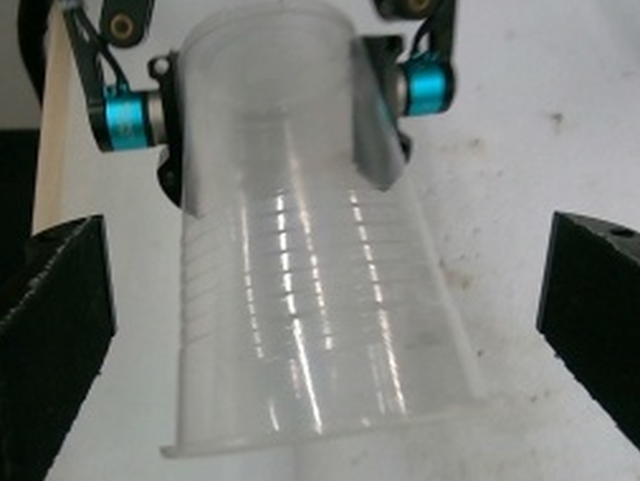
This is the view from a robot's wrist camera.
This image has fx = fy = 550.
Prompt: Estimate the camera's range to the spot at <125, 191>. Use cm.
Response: 25.8 centimetres

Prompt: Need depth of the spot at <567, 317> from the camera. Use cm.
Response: 9.9 centimetres

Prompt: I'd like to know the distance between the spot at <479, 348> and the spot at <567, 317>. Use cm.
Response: 15.2 centimetres

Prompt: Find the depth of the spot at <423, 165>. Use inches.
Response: 11.1 inches

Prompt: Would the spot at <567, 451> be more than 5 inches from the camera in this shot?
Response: Yes

